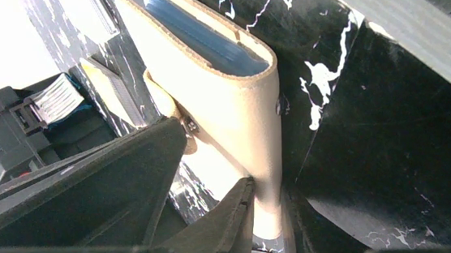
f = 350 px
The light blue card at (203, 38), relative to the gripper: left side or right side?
left

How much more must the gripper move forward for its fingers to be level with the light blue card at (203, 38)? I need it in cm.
2.1

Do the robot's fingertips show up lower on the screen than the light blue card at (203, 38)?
yes

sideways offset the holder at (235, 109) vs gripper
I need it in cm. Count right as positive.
-0.9

